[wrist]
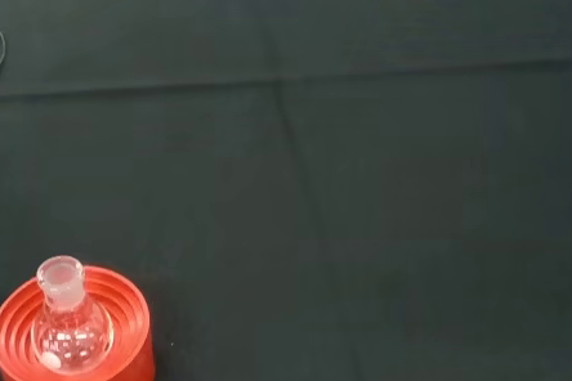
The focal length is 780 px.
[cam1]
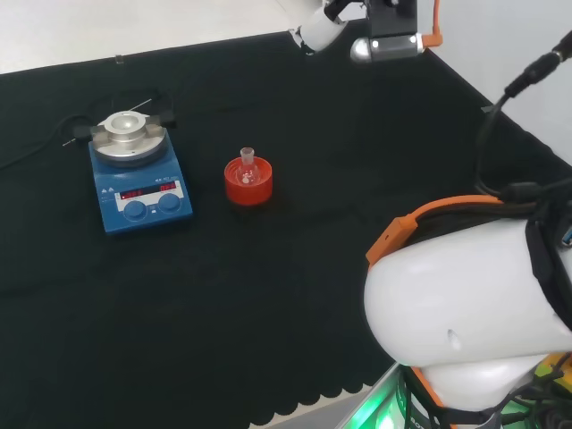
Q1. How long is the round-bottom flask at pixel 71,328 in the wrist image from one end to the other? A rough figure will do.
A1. 7 centimeters

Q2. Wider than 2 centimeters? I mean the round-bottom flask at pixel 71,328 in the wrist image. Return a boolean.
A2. true

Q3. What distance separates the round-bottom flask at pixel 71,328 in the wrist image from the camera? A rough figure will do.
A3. 46 centimeters

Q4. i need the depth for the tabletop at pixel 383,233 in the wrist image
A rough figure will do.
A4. 60 centimeters

